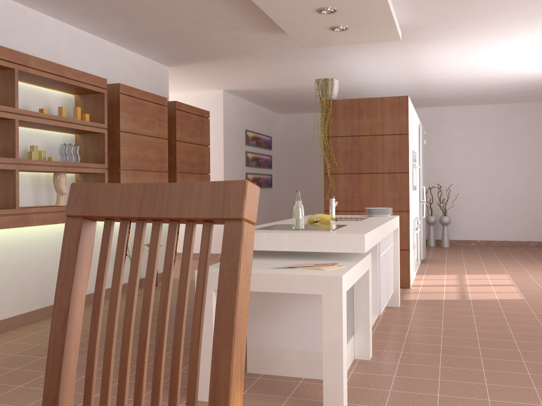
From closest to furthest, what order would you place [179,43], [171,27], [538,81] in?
[171,27]
[179,43]
[538,81]

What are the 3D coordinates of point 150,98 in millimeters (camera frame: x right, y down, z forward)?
(-1182, -1021, 5591)

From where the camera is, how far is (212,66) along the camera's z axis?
6.73 metres

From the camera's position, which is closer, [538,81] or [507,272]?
[507,272]

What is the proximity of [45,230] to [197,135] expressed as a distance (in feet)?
7.86

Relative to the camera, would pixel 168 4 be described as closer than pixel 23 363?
No

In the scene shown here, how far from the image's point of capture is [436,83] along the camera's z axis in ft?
26.3

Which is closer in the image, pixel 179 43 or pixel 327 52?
pixel 179 43

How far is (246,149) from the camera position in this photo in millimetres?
9318

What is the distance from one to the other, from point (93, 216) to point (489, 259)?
8.20m

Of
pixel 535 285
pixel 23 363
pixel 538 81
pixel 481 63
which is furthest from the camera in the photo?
pixel 538 81

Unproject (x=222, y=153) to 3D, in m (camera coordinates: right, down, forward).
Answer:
(-0.72, -0.73, 8.40)

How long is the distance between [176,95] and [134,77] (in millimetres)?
2602

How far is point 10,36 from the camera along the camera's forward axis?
4.31 metres

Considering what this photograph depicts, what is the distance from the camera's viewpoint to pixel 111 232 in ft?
2.96

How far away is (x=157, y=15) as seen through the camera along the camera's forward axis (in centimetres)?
473

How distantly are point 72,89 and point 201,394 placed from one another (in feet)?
9.42

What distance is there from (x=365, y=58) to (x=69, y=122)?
3.43 meters

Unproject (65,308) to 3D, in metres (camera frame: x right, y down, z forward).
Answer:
(-0.32, 0.16, 0.89)

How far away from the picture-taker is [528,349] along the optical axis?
372 cm

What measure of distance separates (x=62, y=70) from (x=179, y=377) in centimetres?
401

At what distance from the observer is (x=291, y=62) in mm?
6566

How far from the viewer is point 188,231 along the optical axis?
2.73 feet
